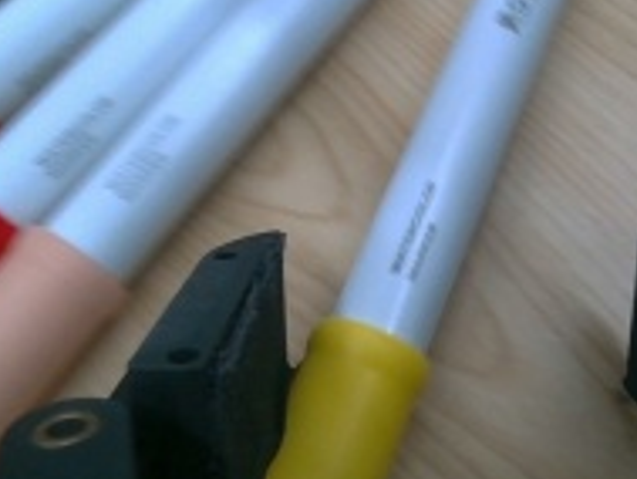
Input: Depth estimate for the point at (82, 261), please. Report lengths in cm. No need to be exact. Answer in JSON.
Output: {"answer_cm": 11}
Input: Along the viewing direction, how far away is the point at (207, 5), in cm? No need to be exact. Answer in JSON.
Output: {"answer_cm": 13}
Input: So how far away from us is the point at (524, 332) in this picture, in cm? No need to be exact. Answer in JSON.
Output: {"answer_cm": 11}
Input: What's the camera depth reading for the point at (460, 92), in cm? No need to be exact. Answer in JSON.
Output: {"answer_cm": 11}
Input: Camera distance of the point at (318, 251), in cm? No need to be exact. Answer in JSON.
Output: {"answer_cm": 12}
